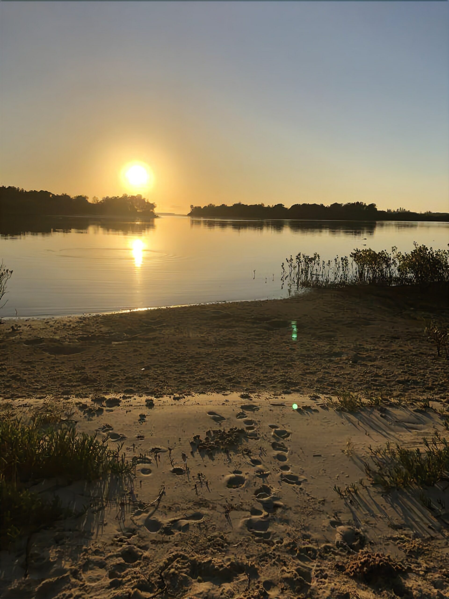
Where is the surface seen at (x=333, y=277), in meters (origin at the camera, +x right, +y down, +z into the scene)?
(5.66, -1.12, 21.00)

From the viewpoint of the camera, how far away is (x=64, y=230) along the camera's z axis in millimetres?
52219

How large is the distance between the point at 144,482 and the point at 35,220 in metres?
84.3

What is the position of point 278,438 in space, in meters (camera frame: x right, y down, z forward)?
(0.64, 1.64, 4.78)

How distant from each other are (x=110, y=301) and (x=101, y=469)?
38.3 feet

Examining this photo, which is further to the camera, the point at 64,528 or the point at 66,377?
the point at 66,377

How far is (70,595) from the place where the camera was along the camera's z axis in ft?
8.63

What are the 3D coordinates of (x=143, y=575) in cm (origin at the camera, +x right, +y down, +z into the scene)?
(-56, 191, 281)

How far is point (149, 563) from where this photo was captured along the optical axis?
2.92m

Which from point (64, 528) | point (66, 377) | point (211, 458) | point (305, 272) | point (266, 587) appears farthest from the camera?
point (305, 272)

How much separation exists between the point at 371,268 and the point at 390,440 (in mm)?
15631

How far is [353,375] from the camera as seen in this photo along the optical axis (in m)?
7.29

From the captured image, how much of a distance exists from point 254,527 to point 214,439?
145 centimetres

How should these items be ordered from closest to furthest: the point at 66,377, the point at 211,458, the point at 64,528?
the point at 64,528
the point at 211,458
the point at 66,377

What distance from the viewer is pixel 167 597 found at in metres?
2.66

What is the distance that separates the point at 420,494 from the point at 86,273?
1974cm

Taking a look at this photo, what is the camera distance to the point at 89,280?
754 inches

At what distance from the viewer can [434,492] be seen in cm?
372

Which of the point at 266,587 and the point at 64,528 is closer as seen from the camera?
the point at 266,587

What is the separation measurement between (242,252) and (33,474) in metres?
30.4

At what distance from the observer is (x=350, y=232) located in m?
59.8

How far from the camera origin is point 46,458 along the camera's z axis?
3.84 metres

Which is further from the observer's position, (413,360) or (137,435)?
(413,360)
